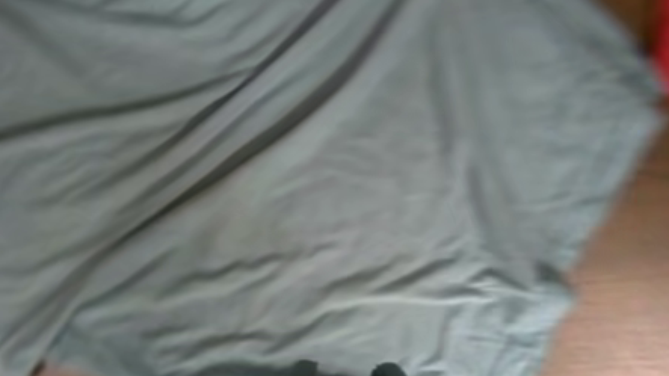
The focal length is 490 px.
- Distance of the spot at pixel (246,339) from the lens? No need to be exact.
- around 41 cm
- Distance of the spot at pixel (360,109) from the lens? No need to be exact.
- around 39 cm
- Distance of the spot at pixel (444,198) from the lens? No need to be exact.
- around 39 cm
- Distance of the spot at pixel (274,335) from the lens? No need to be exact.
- around 41 cm
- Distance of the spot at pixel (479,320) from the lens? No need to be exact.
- around 39 cm
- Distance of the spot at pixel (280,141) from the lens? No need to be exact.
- around 39 cm
